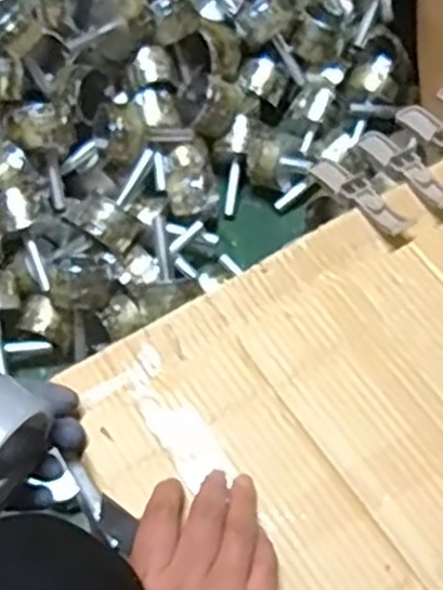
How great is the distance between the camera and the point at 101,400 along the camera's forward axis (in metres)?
0.492

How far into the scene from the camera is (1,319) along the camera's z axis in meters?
0.789

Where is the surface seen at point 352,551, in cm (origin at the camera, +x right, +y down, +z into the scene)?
(7.7, 15.3, 45.6)

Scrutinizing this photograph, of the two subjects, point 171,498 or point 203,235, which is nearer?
point 171,498

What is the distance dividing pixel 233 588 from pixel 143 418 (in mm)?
129

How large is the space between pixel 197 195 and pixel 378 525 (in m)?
0.489

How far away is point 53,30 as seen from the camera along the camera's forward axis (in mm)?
886

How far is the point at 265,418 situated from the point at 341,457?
0.173 feet

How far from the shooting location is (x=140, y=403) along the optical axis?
496 millimetres

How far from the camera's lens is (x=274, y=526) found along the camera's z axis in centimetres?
46.0

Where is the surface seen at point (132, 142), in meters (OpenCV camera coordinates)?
(-0.096, -0.159, 0.838)

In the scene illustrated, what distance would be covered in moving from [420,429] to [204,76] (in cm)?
56.2

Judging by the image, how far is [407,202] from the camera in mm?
572

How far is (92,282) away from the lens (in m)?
0.764

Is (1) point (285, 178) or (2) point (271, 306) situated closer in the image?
(2) point (271, 306)

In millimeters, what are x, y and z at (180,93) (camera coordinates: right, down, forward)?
(-50, -229, 929)

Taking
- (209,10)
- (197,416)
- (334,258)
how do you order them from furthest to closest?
(209,10) → (334,258) → (197,416)

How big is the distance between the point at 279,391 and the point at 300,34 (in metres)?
0.577

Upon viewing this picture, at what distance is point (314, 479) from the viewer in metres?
0.479

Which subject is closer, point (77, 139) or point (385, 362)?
point (385, 362)

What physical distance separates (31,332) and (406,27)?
470 mm

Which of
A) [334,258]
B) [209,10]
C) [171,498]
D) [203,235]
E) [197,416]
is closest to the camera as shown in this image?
[171,498]

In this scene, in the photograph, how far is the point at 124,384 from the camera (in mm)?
500
